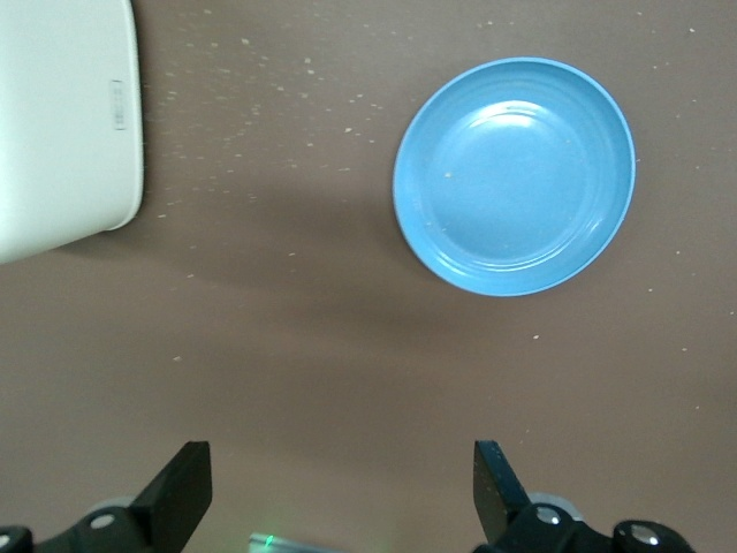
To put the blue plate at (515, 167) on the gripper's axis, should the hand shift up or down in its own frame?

Up

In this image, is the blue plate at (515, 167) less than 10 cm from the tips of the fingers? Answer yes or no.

No

